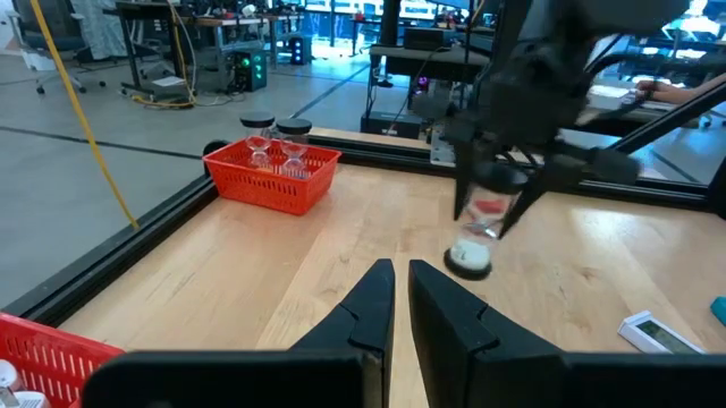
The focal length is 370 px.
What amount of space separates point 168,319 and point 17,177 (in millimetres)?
2798

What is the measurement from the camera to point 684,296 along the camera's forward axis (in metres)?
0.38

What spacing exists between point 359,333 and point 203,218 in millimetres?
433

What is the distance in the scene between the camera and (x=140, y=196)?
2135mm

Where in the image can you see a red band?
(489,206)

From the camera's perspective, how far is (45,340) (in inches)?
8.48

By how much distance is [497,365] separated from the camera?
0.05 metres

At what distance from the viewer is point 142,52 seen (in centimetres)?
386.4

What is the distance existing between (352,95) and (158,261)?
13.181 ft

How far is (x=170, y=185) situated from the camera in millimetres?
2275

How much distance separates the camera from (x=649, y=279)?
0.40 meters

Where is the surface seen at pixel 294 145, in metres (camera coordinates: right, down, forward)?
(-0.097, -0.084, 0.497)

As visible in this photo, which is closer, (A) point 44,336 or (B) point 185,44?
(A) point 44,336

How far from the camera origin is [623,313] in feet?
1.14

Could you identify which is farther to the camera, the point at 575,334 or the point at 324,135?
the point at 324,135

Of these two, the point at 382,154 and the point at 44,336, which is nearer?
the point at 44,336

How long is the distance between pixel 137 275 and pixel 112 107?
4.13m

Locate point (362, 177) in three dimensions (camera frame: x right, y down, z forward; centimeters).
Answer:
(-0.6, -4.8, 58.5)
